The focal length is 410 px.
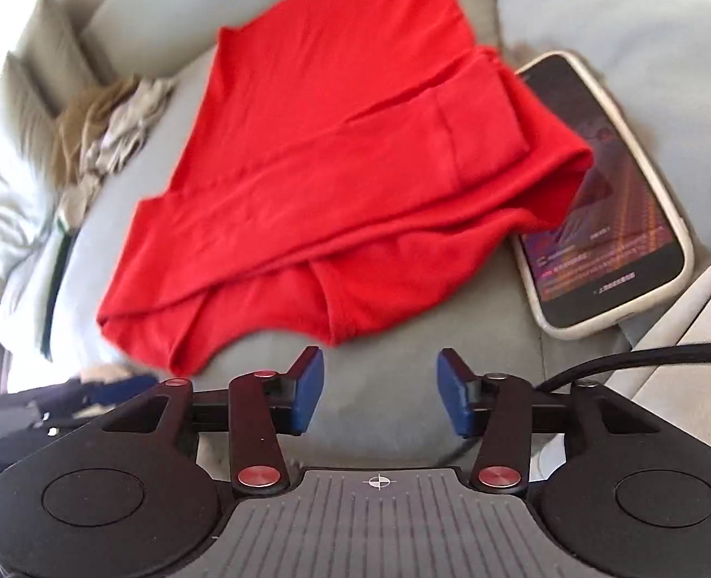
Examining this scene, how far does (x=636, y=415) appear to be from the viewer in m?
0.07

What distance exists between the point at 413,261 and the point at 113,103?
78.8 cm

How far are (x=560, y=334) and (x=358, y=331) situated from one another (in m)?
0.10

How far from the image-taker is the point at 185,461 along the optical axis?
0.06 m

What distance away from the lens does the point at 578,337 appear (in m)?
0.17

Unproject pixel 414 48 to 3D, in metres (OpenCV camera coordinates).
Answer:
(0.047, -0.204, 0.303)

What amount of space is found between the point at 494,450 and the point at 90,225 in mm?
750

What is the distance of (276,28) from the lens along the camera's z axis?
47.3cm

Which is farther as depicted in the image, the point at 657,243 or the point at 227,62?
the point at 227,62

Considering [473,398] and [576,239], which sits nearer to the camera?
[473,398]

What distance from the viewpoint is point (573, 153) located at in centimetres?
16.4

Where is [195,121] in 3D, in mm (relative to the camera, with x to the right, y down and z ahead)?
(-211, -212, 469)

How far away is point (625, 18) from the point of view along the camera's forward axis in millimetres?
155

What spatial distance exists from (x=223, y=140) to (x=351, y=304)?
0.30 metres

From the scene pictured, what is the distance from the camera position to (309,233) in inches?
9.99

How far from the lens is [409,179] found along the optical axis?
0.23 m

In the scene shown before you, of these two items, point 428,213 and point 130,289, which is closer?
point 428,213

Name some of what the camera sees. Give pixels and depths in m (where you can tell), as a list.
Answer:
- black cable [675, 359]
- white case [604, 195]: 0.167 m
